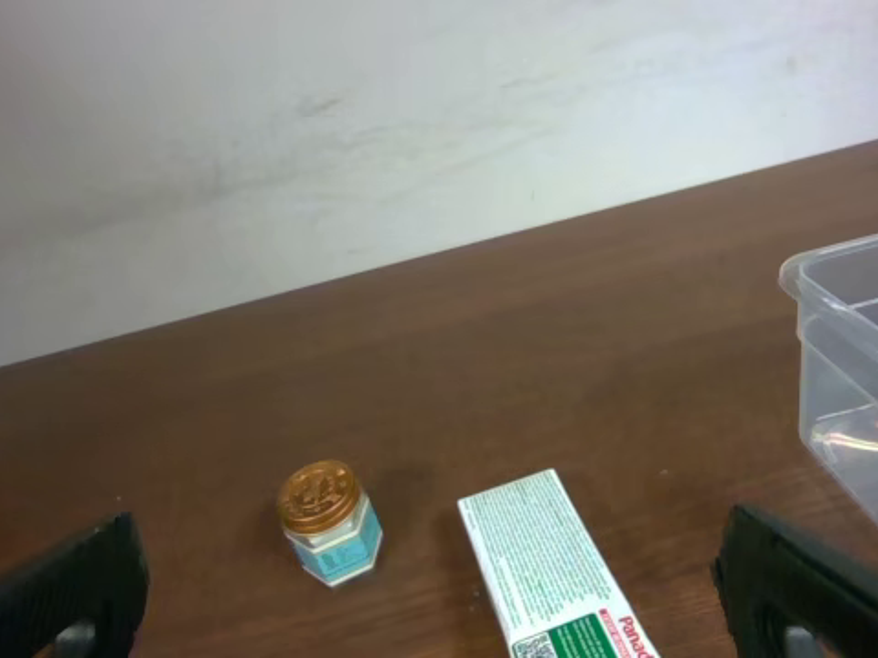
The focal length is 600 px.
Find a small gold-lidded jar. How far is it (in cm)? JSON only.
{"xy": [322, 503], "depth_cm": 28.1}
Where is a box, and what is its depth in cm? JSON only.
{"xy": [558, 602], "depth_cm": 22.9}
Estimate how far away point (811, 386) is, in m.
0.289
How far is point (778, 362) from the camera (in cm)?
36.1
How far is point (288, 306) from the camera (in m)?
0.604
